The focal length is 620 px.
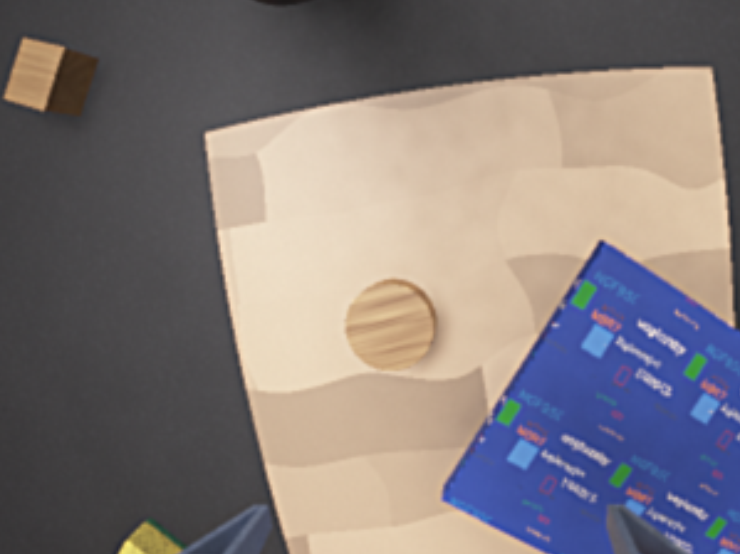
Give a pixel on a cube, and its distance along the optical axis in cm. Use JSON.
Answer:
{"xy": [50, 77], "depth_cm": 33.4}

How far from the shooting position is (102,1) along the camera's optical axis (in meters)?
0.365

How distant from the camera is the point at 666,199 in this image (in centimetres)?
31.2

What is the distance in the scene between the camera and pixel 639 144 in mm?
312

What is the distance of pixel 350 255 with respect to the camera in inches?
13.75

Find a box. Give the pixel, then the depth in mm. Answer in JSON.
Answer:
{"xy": [652, 434], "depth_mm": 307}

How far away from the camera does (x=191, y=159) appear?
363 mm

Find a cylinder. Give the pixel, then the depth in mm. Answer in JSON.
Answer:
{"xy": [392, 325], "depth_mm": 328}

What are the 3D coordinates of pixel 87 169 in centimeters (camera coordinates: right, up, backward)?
(-18.7, 7.3, -37.8)

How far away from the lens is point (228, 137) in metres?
0.355

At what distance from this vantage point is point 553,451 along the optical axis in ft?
1.045

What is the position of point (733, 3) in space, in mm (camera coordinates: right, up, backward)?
(200, 168, -292)

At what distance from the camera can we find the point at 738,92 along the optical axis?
0.978ft
